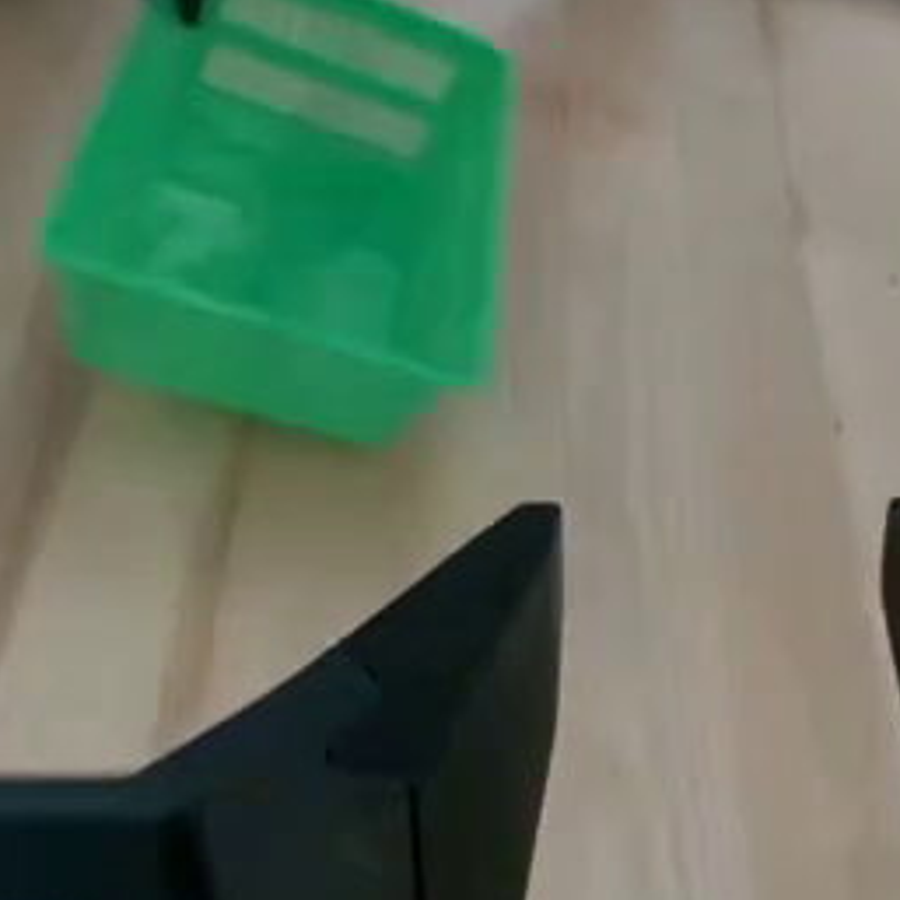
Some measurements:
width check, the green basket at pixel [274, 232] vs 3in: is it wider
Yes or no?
yes
